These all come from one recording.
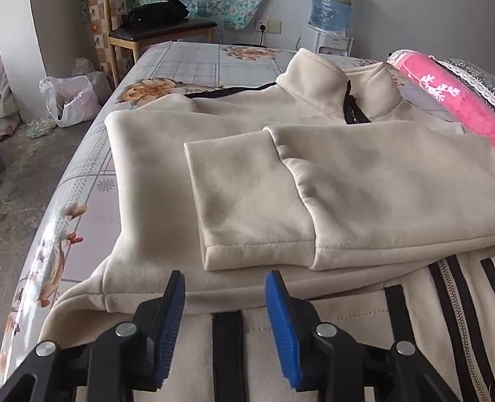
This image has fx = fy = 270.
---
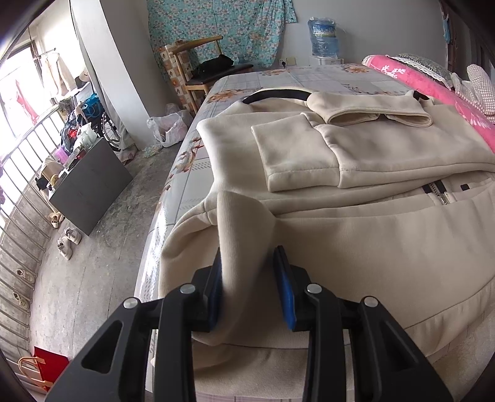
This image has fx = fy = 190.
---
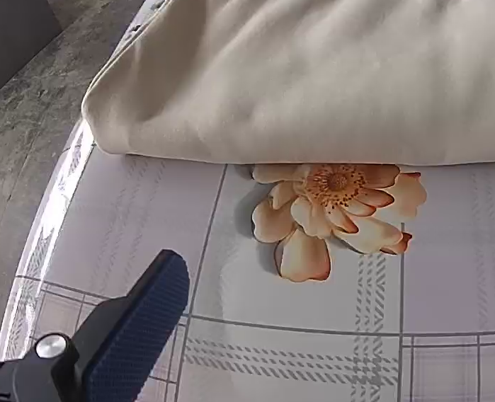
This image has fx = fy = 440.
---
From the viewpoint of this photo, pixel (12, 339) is 230 millimeters away.
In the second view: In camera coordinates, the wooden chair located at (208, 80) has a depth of 942 millimeters.
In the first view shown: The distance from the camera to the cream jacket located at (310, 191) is 175 millimeters.
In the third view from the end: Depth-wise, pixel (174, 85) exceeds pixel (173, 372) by 224 millimeters.
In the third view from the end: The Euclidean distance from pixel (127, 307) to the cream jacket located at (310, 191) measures 129 millimeters.
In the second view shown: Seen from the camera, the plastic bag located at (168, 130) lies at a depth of 1312 millimeters.
